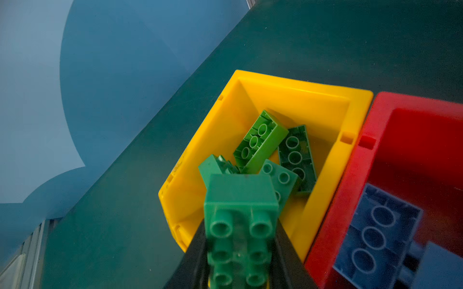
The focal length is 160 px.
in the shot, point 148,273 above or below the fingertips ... below
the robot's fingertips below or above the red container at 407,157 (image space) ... below
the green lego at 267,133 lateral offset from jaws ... 0.037 metres to the right
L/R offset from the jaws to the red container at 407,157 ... 0.131 metres to the right
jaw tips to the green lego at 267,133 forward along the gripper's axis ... 0.081 metres
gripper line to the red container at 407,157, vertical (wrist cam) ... 0.020 metres up
